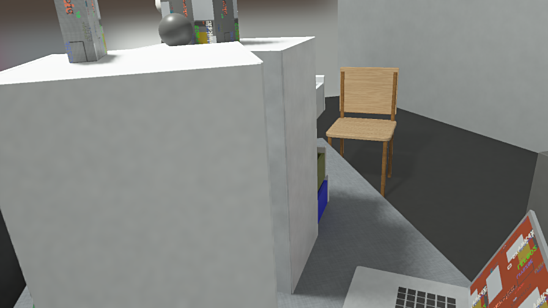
Operator: Check which of pixel (422, 285) and pixel (139, 96) is farther from the camera.
Robot: Pixel (422, 285)
Operator: Check if pixel (484, 282) is closer to camera than pixel (337, 247). Yes or no?
Robot: Yes
Operator: Out of the ball at (175, 30) and pixel (323, 174), which is closer in?
Robot: The ball at (175, 30)
Operator: ok so pixel (472, 294) and pixel (413, 208), which one is further away from the camera in this shot
Robot: Pixel (413, 208)
Operator: Distance of pixel (323, 174) relative to the ball at (175, 30)?
Robot: 22.7 in
Operator: Straight-line distance, pixel (484, 282) to pixel (422, 285)?
Robot: 4.8 in
Operator: What's the spatial distance between pixel (139, 96) and pixel (413, 208)?
Robot: 100.1 in
